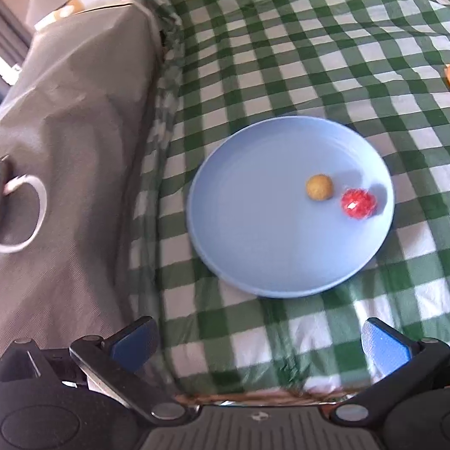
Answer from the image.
Looking at the small tan fruit at (x=318, y=187), how wide is it in inches? Just the number. 1.0
Is the breadth of the red fruit at (x=358, y=203) smaller than 3 inches? Yes
What's the distance to the small tan fruit at (x=318, y=187) from the camera position in inches? Just the number. 11.5
Any idea how far the red fruit at (x=358, y=203) is from the light blue plate at (x=254, y=232) in inches? Just the number. 4.0
